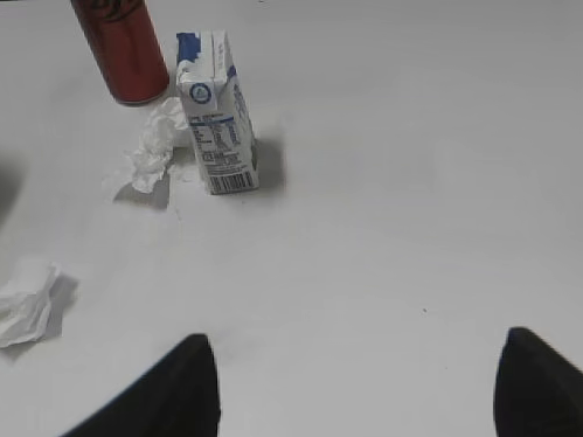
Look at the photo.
> Could you tell me the width of the milk located at (212, 96) (inches)? Just the number.
1.7
> Longest visible extent of the milk located at (212, 96) (inches)? Just the number.
4.5
